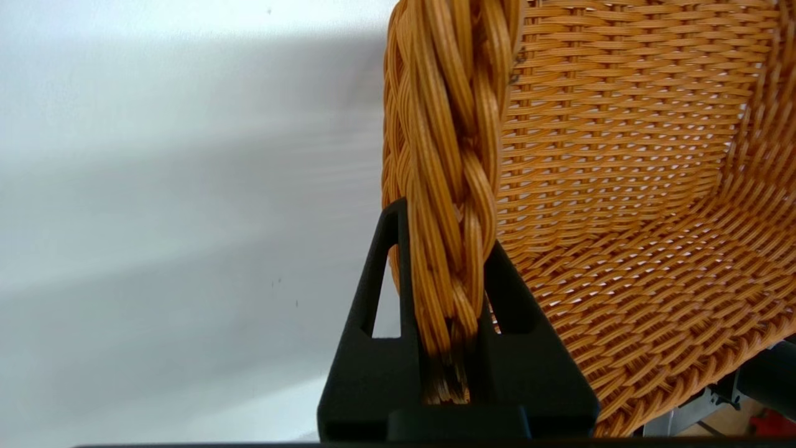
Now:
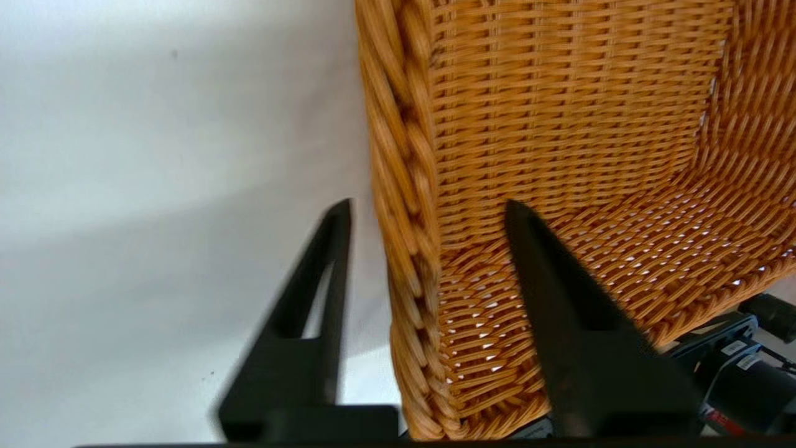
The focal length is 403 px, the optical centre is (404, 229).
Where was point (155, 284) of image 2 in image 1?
[241, 192]
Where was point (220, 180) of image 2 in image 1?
[292, 109]
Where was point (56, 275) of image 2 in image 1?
[174, 175]
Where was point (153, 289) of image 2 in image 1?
[239, 196]
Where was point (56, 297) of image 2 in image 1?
[172, 194]
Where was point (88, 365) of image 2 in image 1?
[187, 258]
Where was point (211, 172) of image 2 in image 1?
[287, 102]
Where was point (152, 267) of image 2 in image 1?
[239, 177]
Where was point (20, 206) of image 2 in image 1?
[158, 118]
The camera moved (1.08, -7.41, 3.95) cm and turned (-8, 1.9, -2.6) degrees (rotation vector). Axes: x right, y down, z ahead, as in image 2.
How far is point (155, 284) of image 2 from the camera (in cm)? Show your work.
Match in image 1: (241, 192)
Lens distortion: small
Corrected for the turn = (241, 192) rotated by (8, -1.9, 2.6) degrees = (224, 125)
Parallax in y = 125 − 284 = -159 px
Pixels from centre = 125 − 229 = -104 px
Depth = (focal length × move down − pixels from centre × move ahead) ÷ parallax = (403 × (-7.41) − (-104) × 3.95) ÷ (-159) = (-2986.23 − (-410.8)) ÷ (-159) = -2575.43 ÷ (-159) = 16.2 cm
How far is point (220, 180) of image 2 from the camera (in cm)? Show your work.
Match in image 1: (292, 109)
Lens distortion: small
Corrected for the turn = (292, 109) rotated by (8, -1.9, 2.6) degrees = (278, 37)
Parallax in y = 37 − 180 = -143 px
Pixels from centre = 37 − 229 = -192 px
Depth = (focal length × move down − pixels from centre × move ahead) ÷ parallax = (403 × (-7.41) − (-192) × 3.95) ÷ (-143) = (-2986.23 − (-758.4)) ÷ (-143) = -2227.83 ÷ (-143) = 15.6 cm
